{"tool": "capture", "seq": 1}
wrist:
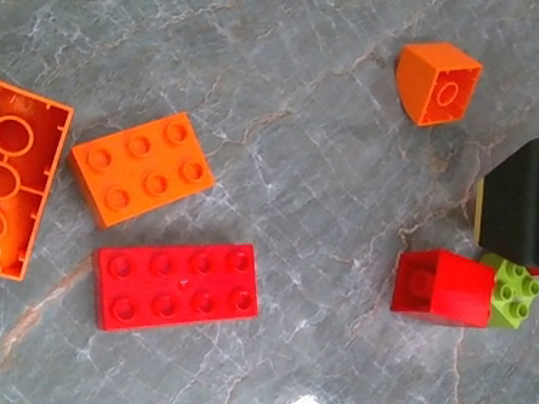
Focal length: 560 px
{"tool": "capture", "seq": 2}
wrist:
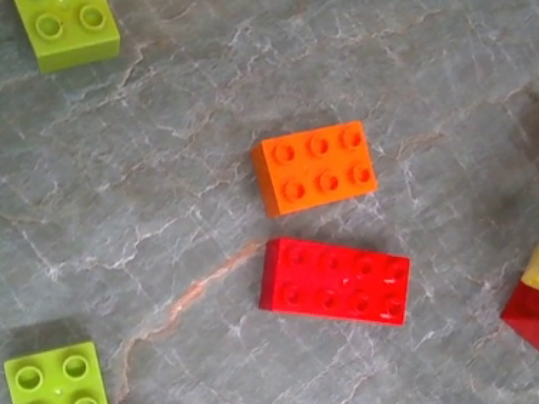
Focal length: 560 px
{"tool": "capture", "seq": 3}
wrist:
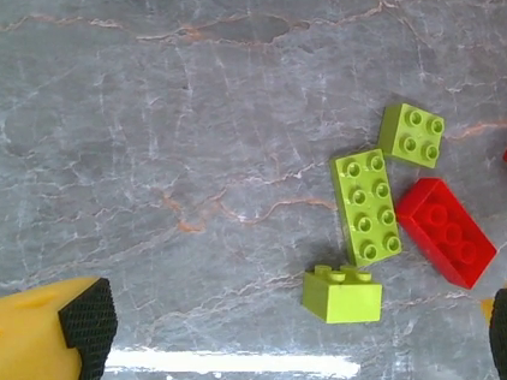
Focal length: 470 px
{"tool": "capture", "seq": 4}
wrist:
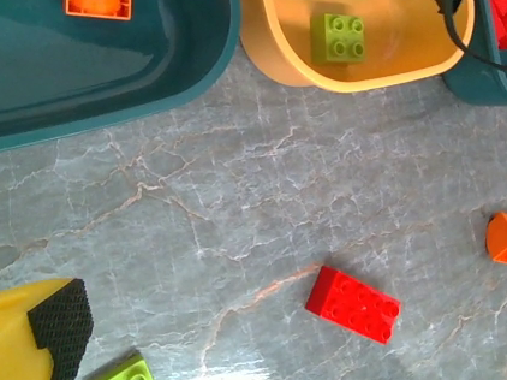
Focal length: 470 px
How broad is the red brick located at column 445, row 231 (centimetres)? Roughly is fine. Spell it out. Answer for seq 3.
Four centimetres.
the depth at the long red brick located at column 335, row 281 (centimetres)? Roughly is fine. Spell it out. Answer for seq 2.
Twenty-five centimetres.
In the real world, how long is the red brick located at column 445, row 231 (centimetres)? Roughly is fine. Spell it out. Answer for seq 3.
Seven centimetres.
